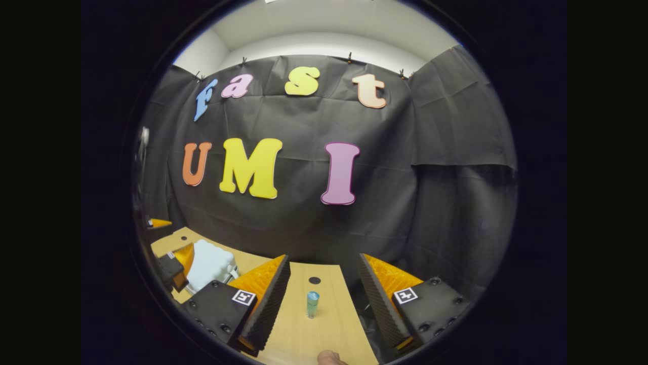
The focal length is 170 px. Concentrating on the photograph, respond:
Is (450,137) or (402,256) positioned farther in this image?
(402,256)

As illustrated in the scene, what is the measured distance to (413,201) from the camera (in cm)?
84.8

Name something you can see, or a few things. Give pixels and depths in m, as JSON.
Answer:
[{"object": "bottle", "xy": [312, 303], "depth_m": 0.416}]

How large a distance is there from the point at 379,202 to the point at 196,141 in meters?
1.22

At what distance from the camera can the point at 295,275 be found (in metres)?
0.74

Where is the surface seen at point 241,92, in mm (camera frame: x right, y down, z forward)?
(-491, -751, 752)

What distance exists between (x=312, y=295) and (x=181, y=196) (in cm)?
110.9

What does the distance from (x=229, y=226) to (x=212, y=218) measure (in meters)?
0.14

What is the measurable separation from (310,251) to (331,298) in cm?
33.9

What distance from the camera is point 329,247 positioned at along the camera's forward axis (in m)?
0.85

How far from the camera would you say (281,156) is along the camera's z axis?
787 mm

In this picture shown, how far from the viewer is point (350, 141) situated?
0.78m

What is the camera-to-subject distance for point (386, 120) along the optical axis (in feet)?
2.50

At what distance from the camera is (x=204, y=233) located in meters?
0.89

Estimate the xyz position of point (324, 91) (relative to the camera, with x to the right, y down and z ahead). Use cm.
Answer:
(2.5, -67.7, 75.7)

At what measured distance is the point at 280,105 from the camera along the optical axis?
30.30 inches
